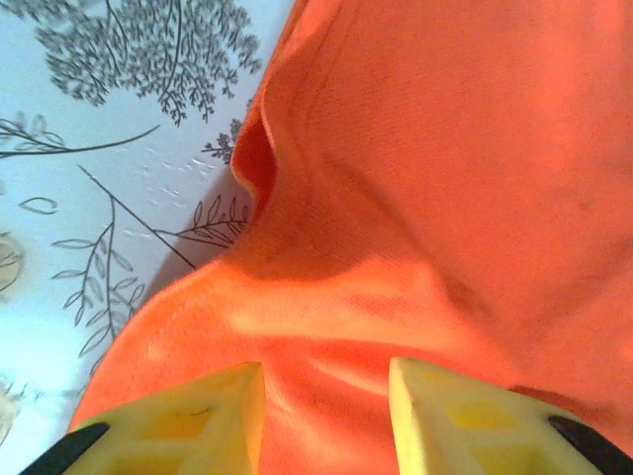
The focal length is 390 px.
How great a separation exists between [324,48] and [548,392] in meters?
0.216

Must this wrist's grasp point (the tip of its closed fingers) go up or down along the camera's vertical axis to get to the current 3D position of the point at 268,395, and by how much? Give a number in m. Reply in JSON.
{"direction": "down", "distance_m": 0.020}

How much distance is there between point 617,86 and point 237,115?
210mm

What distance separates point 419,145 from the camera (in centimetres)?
14.7

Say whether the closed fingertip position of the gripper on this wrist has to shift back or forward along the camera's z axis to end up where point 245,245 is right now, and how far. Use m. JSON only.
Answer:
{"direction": "forward", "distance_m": 0.027}

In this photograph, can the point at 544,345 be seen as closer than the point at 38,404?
No

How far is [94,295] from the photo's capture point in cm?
10.4

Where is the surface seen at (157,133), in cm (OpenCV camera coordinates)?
(-4.5, -2.9, 10.5)

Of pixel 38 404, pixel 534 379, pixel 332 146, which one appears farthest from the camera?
pixel 534 379

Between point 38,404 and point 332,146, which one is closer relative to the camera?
point 38,404

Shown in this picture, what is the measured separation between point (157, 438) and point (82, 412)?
0.198 feet

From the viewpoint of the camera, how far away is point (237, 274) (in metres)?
0.119

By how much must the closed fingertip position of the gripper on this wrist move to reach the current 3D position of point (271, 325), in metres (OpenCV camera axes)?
(-0.018, -0.006, 0.034)

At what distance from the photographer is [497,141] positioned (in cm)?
16.8

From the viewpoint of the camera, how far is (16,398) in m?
0.099

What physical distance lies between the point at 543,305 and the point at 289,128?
0.168 meters

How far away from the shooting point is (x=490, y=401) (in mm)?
70

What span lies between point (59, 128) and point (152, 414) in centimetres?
7.3

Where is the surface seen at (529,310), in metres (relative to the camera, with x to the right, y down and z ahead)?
(0.109, 0.037, 0.199)

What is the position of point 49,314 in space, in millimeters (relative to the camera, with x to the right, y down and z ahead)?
(-71, 20, 100)

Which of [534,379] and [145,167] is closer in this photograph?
[145,167]

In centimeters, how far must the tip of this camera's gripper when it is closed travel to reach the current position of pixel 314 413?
5.5

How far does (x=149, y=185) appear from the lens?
10.6 cm

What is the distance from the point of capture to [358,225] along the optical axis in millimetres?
138

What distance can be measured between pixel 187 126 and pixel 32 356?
7.4cm

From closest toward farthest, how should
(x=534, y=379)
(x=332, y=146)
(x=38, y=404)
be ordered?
(x=38, y=404) < (x=332, y=146) < (x=534, y=379)

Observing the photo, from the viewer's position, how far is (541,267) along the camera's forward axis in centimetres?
19.8
